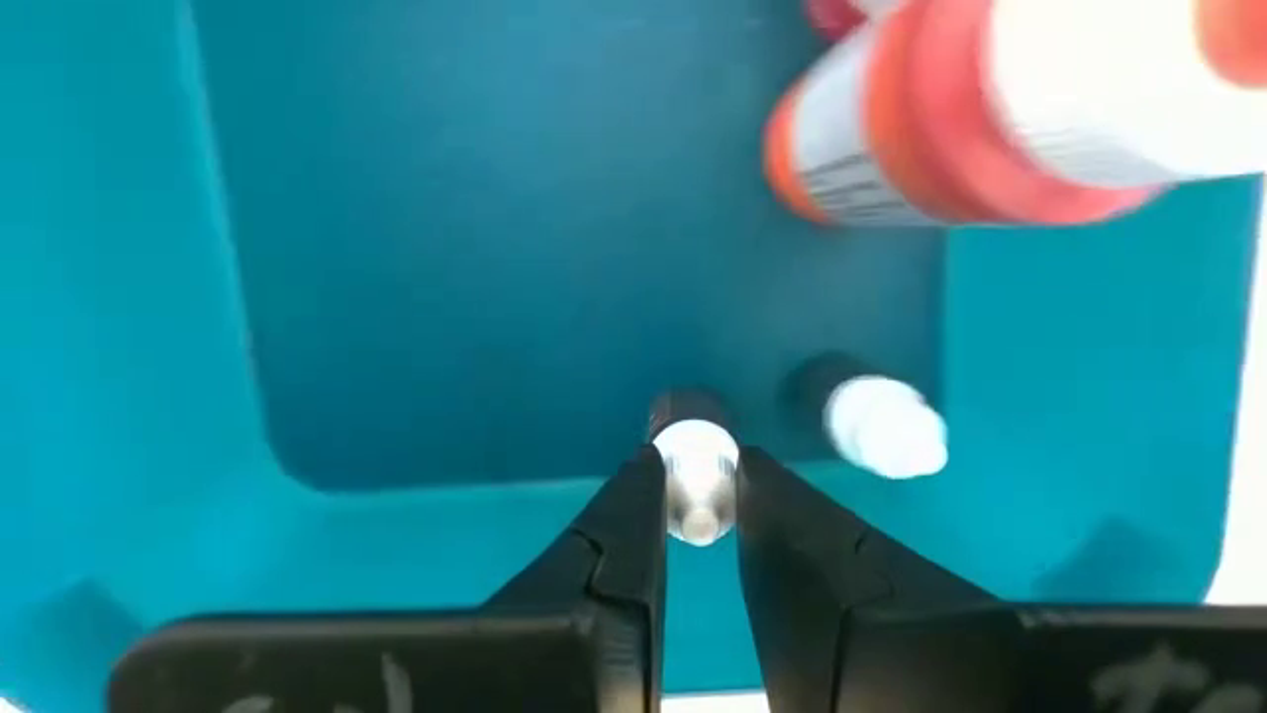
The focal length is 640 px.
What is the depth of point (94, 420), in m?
0.11
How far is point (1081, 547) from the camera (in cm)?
11.4
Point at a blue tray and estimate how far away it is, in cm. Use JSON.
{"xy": [381, 250], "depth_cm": 14.9}
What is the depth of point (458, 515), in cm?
15.6
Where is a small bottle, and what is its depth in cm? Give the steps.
Position in the image: (874, 414)
Edges: (850, 460), (890, 376)
Apparent size = √((890 − 850)² + (460 − 376)²) = 93 px
Actual size ≈ 1.8 cm
Depth = focal length × actual size ÷ apparent size = 640 × 1.8 ÷ 93 = 12.4 cm
